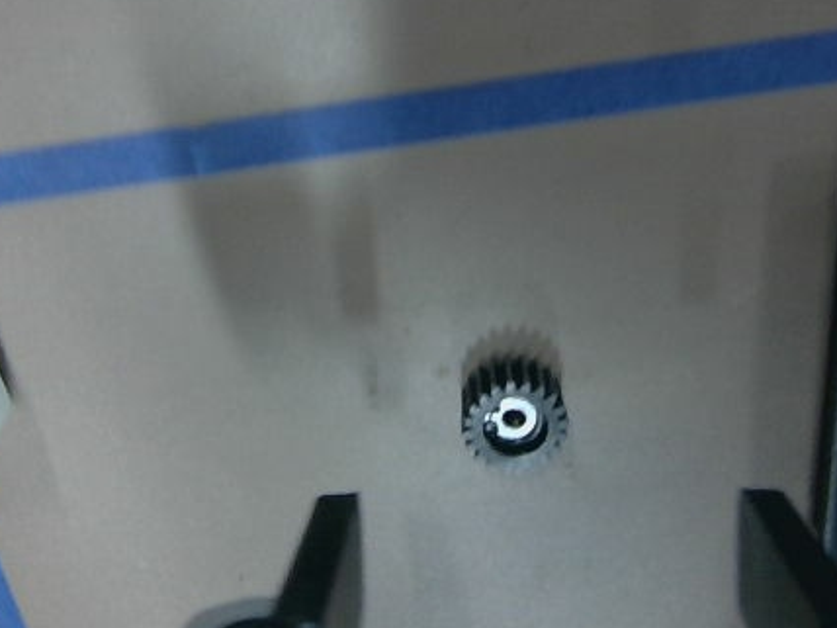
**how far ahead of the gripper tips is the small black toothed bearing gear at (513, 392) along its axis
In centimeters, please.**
about 2.6 cm

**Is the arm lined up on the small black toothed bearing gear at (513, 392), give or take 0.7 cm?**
nope

